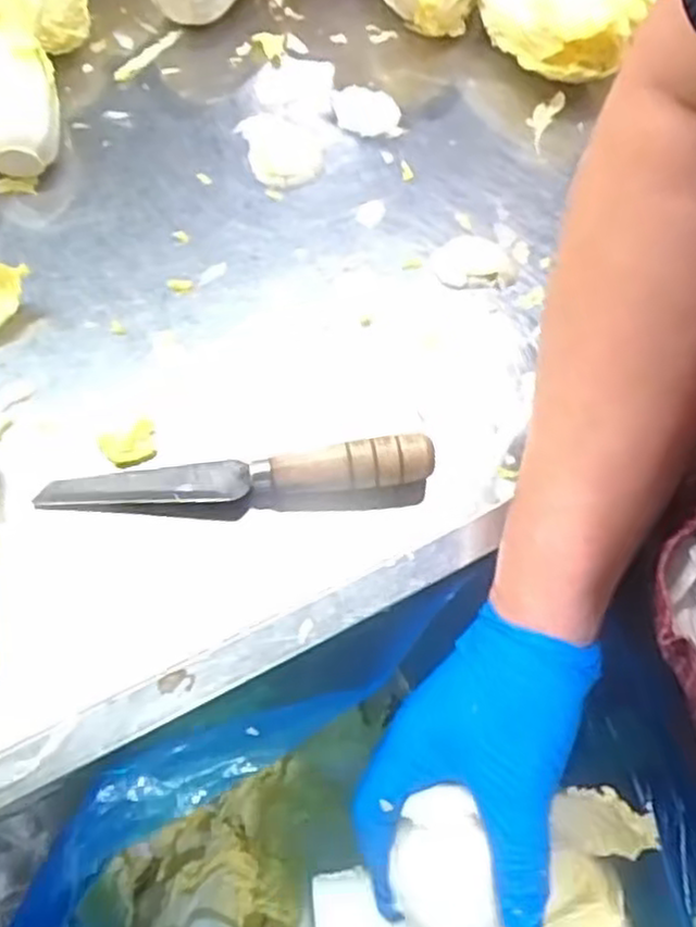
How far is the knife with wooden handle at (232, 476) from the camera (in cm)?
39.6
